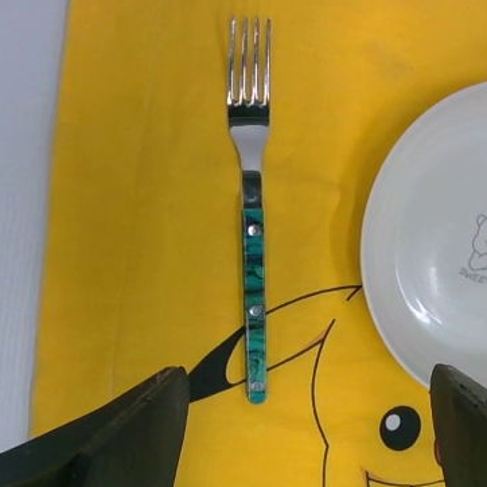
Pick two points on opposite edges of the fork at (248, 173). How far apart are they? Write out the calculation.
Actual size ≈ 21.3 cm
Endpoints: (248, 22), (248, 397)
Size in pixels = 397 - 22 = 375 px
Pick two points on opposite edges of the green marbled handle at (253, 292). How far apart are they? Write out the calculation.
Actual size ≈ 13.5 cm
Endpoints: (250, 171), (257, 402)
Size in pixels = √((257 - 250)² + (402 - 171)²) = 231 px
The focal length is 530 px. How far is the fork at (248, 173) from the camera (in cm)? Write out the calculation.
Depth = focal length × actual size / size in pixels = 530 × 21.3 / 375 = 30.1 cm
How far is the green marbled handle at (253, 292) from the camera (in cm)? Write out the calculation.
Depth = focal length × actual size / size in pixels = 530 × 13.5 / 231 = 31.0 cm
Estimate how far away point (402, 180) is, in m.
0.308
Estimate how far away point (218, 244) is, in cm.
30.1
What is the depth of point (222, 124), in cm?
29.2
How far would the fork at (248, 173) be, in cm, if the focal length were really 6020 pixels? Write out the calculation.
Depth = focal length × actual size / size in pixels = 6020 × 21.3 / 375 = 341.9 cm
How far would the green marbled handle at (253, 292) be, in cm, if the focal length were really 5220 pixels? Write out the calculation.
Depth = focal length × actual size / size in pixels = 5220 × 13.5 / 231 = 305.1 cm
